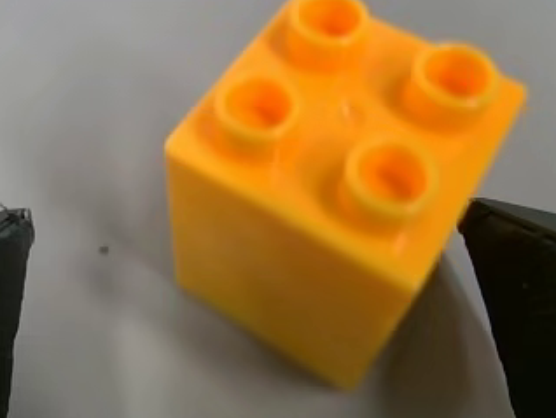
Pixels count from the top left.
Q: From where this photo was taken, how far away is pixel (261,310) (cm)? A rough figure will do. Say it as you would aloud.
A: nine centimetres
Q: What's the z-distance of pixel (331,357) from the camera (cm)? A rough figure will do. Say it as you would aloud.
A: nine centimetres
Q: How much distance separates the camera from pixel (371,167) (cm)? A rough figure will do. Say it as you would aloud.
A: eight centimetres
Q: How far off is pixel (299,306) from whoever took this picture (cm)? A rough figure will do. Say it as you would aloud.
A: nine centimetres
